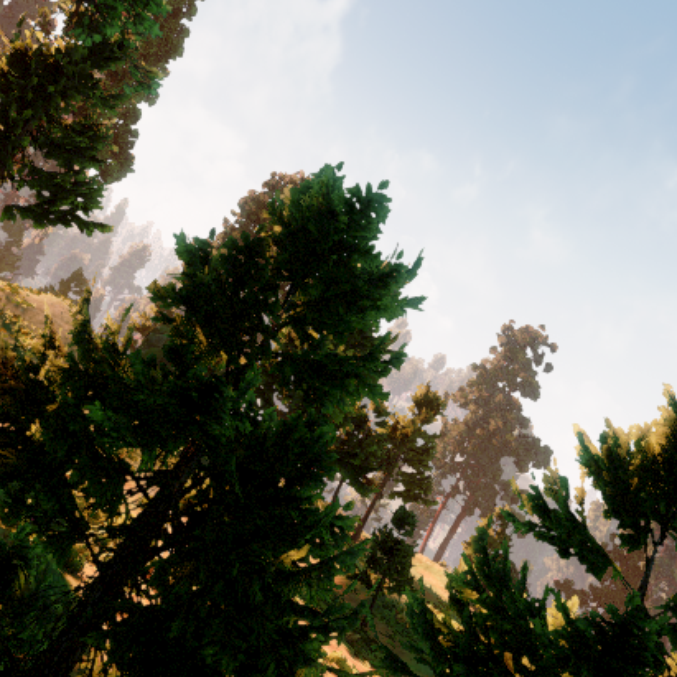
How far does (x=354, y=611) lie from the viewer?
121 inches

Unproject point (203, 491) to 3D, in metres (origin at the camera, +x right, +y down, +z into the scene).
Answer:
(-0.91, 0.98, 3.56)

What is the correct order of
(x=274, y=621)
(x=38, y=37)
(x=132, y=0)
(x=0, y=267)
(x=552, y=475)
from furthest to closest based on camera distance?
1. (x=0, y=267)
2. (x=38, y=37)
3. (x=132, y=0)
4. (x=552, y=475)
5. (x=274, y=621)

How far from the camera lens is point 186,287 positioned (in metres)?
2.72

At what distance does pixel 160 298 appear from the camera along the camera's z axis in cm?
298

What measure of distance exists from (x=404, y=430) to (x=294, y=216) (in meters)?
33.4

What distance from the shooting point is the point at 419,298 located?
365 cm

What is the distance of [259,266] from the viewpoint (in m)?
2.75

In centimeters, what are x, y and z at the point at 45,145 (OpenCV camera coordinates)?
(-926, -608, 1526)

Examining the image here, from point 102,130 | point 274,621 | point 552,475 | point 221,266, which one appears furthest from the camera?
point 102,130

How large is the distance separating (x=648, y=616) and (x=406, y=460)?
33.6m

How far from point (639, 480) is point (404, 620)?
16.8 metres

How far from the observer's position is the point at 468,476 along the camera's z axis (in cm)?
7456

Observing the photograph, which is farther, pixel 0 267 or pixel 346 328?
pixel 0 267

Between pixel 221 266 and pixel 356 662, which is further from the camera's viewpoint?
pixel 356 662

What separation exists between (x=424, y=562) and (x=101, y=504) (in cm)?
4286

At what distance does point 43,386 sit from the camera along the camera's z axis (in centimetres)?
283

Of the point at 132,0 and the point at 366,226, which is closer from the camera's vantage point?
the point at 366,226

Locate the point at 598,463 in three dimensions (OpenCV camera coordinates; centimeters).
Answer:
(207, 97, 461)

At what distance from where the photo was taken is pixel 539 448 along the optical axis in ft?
249

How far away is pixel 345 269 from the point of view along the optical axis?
3089mm

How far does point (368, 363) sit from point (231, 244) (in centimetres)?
123

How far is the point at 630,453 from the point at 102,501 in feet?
12.6
